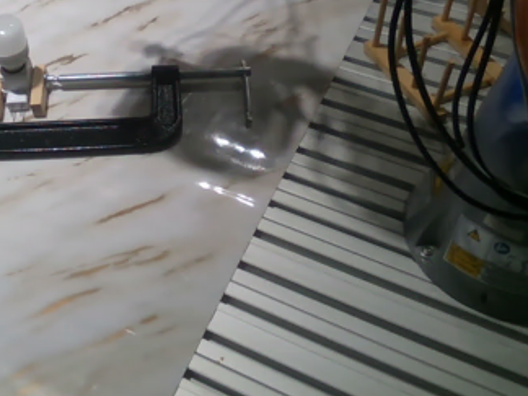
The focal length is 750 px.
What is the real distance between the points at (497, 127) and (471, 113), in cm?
3.8
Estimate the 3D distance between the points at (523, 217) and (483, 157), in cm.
6.3
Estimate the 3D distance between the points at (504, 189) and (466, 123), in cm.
7.6
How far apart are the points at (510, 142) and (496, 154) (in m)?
0.016
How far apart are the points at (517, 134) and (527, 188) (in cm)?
4.8
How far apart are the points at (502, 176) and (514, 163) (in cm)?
1.5
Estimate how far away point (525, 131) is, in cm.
66.2
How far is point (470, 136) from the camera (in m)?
0.702
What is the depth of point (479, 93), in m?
0.713
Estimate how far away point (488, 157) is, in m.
0.678
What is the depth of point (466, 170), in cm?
70.4
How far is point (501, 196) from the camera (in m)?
0.673
